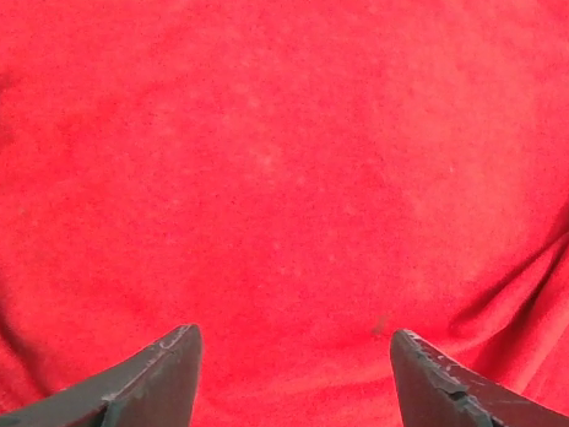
tool tip to the red cloth @ x=302, y=171, distance please
Tell me briefly.
From the end effector fingertips to the red cloth @ x=302, y=171 it is 14.4cm.
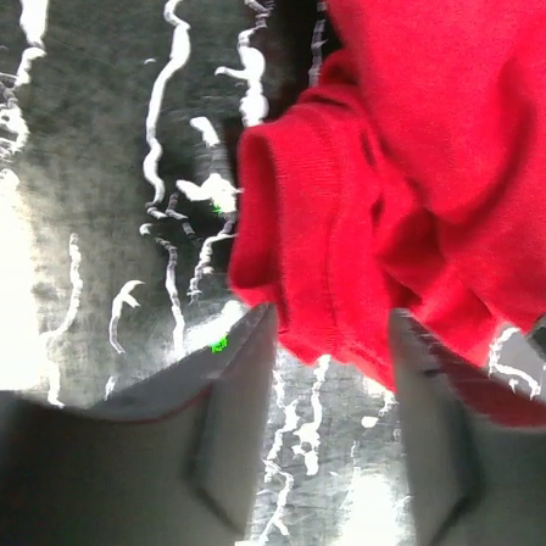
tool tip to the red cloth @ x=508, y=110, distance please
Tell me briefly.
From the end effector fingertips to the red cloth @ x=508, y=110 it is 8.1cm.
